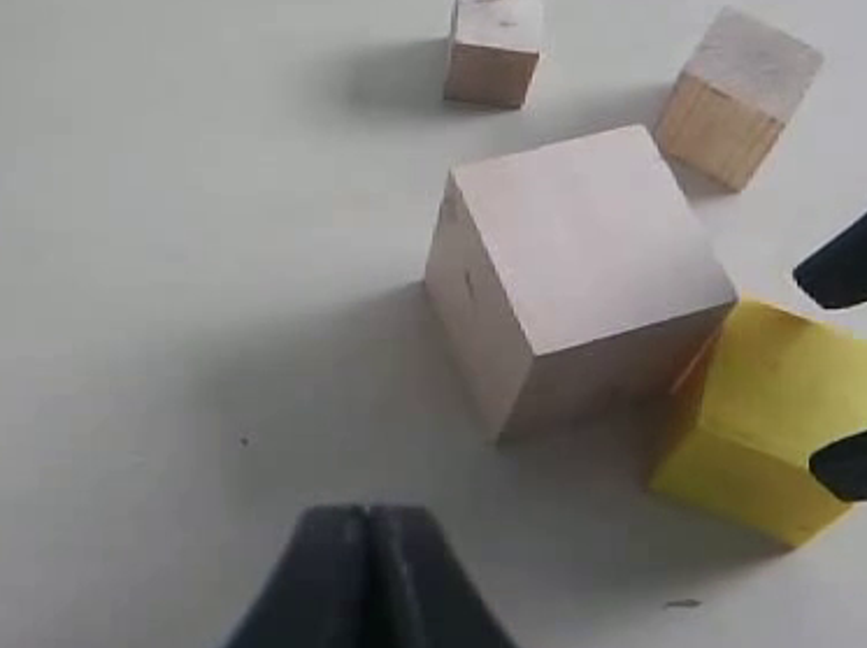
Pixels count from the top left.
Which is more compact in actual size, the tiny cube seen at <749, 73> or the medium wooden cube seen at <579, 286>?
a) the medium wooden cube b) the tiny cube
b) the tiny cube
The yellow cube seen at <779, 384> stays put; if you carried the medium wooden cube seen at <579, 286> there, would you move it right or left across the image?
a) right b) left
a) right
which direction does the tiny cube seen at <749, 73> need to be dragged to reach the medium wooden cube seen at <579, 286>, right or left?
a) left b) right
a) left
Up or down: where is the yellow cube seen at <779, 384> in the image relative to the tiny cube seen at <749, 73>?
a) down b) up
a) down
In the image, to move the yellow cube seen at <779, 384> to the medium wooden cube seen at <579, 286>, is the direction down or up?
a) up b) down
a) up
